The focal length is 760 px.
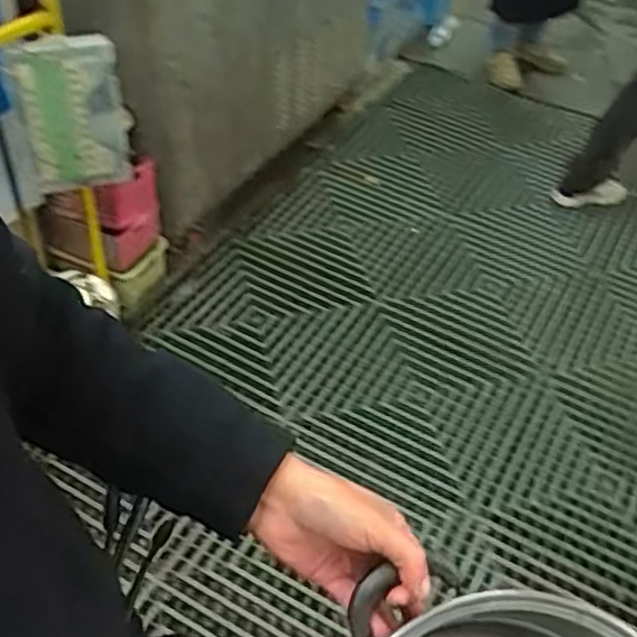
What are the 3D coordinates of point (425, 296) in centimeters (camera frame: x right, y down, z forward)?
(31.4, -6.4, 221.9)

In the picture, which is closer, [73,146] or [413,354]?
[73,146]

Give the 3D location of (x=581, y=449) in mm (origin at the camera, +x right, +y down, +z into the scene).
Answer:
(683, 339, 1936)

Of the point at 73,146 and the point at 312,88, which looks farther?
the point at 312,88

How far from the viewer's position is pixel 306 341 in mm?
2092

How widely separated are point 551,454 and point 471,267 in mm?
639

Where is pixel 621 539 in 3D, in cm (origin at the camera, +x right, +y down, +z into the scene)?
(72.4, 52.8, 176.6)

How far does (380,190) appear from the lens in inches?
94.88

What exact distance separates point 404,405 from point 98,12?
1157mm

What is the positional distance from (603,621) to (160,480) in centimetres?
34.5

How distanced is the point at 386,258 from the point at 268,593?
107.6 cm

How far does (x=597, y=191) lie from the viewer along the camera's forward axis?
2405 mm

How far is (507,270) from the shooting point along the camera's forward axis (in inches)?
90.45

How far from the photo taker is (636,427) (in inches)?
77.98

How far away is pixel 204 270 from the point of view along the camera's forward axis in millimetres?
2082

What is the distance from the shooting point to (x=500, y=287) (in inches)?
88.75

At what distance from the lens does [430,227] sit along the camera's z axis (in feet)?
7.667

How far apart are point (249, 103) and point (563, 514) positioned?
1.286m

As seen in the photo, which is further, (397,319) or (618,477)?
(397,319)

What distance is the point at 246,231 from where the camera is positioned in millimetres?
2197

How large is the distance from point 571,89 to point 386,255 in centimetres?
86.3

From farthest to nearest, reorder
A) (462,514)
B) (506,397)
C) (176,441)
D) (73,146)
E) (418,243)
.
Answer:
(418,243) → (506,397) → (462,514) → (73,146) → (176,441)

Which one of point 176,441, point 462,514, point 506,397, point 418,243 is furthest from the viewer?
point 418,243
